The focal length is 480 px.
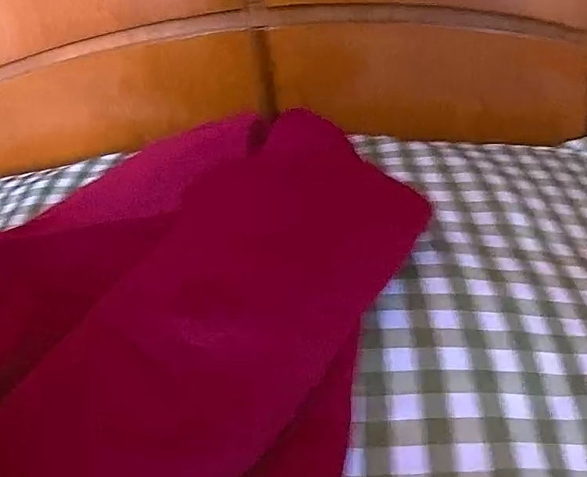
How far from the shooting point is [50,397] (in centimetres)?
19.7

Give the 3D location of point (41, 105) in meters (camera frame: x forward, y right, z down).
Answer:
(0.522, -0.296, -0.181)

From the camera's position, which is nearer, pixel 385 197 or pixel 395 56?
pixel 385 197

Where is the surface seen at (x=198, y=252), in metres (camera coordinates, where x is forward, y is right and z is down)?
(0.282, -0.056, 0.008)

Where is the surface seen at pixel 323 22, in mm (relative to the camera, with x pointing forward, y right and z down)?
(478, 38, -233)

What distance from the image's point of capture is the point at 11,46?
0.482 metres

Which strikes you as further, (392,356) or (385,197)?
(385,197)

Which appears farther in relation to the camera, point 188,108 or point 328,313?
point 188,108

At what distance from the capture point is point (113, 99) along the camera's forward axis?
52.3 centimetres

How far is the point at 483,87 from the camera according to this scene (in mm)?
501

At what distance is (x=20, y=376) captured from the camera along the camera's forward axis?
0.210 m

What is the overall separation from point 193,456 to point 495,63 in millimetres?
503

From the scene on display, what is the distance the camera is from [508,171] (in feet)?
1.399

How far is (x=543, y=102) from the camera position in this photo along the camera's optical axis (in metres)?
0.501

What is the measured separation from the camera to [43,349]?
0.226m

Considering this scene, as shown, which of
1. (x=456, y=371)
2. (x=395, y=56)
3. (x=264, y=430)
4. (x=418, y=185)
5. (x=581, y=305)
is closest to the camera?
(x=264, y=430)

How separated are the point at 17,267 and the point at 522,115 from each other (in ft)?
1.744

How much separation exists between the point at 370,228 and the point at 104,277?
0.166m

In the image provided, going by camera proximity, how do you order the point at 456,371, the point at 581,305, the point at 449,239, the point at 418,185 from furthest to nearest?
1. the point at 418,185
2. the point at 449,239
3. the point at 581,305
4. the point at 456,371

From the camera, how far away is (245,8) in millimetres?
472

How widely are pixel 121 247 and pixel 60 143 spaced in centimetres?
33.2

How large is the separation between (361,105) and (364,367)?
0.359 metres

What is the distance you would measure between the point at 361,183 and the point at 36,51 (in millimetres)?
418
